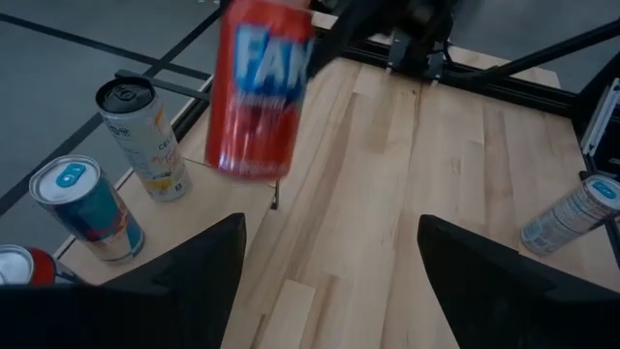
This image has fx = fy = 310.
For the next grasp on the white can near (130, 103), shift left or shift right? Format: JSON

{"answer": "left"}

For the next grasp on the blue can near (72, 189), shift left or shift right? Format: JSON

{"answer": "left"}

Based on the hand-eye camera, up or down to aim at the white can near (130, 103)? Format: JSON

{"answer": "up"}

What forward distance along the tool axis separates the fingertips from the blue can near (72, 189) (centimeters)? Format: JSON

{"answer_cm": 14.5}

